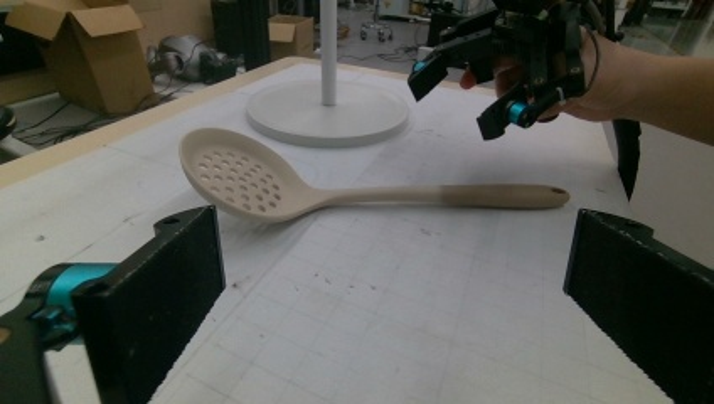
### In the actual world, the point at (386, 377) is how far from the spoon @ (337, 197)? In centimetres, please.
My estimate is 16 centimetres.

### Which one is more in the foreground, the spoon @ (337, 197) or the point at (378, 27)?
The spoon @ (337, 197) is nearer.

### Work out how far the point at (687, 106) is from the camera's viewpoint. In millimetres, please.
The camera is 330 millimetres from the point at (687, 106).

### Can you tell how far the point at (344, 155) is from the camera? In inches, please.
Looks like 15 inches.

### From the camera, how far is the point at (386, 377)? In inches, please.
I'd say 7 inches.

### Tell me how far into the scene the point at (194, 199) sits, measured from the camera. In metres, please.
I'd estimate 0.31 metres.

